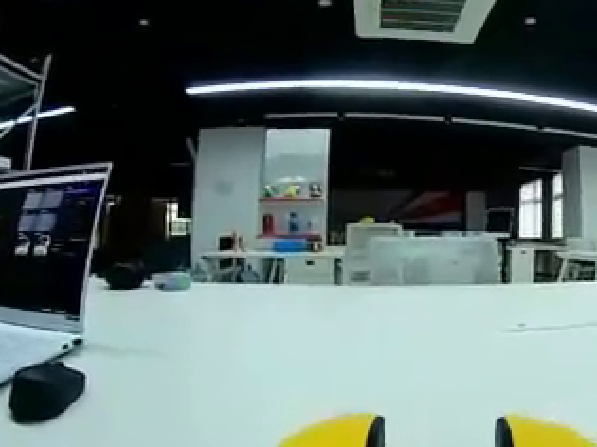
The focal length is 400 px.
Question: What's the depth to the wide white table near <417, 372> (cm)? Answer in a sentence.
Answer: The camera is separated from the wide white table near <417, 372> by 40.5 cm.

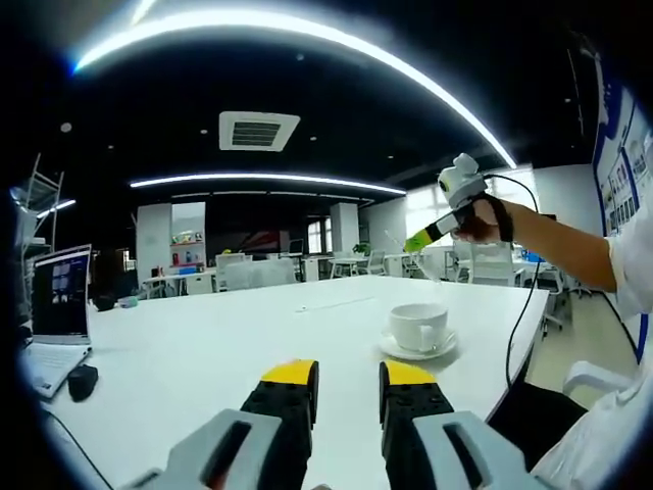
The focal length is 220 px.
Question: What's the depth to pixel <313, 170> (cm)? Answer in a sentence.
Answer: The camera is separated from pixel <313, 170> by 402.4 cm.

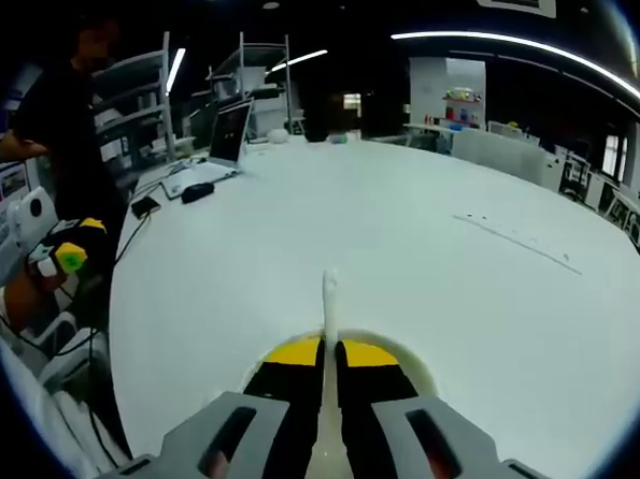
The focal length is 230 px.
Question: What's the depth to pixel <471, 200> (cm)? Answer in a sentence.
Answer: The camera is separated from pixel <471, 200> by 44.2 cm.

